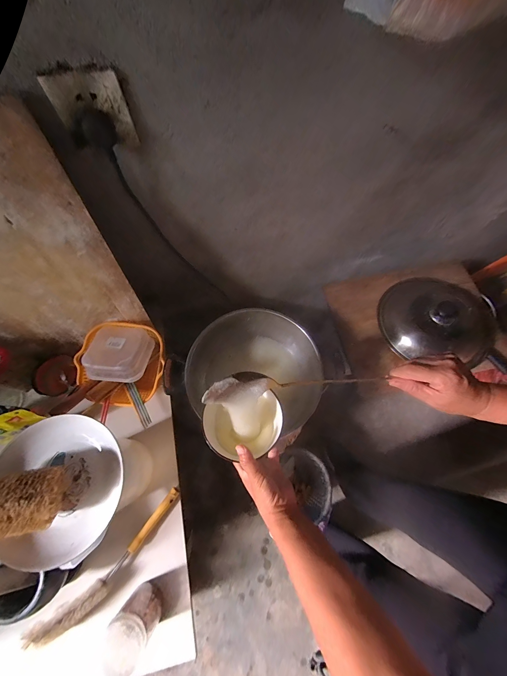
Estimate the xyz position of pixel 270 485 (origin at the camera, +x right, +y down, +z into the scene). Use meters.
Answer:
(0.026, 0.229, 0.405)

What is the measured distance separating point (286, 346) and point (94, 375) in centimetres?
47.9

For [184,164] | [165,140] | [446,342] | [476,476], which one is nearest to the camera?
[165,140]

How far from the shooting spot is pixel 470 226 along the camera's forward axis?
825 mm

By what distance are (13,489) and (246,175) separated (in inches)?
23.04

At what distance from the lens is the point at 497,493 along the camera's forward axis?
111.6 centimetres

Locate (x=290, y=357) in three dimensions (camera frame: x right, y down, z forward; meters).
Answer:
(0.104, 0.055, 0.731)

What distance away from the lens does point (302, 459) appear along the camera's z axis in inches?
41.27

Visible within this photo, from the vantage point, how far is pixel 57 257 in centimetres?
47.4

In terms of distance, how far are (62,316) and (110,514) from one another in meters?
0.432

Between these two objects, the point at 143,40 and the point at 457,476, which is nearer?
the point at 143,40

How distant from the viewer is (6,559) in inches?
13.95

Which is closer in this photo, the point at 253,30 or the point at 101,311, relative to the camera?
the point at 253,30

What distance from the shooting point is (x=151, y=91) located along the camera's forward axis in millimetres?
335

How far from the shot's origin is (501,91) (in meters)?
0.426

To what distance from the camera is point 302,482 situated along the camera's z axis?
3.316 feet

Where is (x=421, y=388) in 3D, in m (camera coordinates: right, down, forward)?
(0.241, 0.072, 0.375)

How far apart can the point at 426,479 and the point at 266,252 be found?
4.211 ft

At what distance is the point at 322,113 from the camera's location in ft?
1.418

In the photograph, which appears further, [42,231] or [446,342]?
[446,342]

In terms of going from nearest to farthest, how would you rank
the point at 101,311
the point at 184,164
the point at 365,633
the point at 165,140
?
the point at 365,633, the point at 165,140, the point at 184,164, the point at 101,311

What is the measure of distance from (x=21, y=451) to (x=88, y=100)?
1.646 ft

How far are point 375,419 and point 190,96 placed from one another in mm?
1247
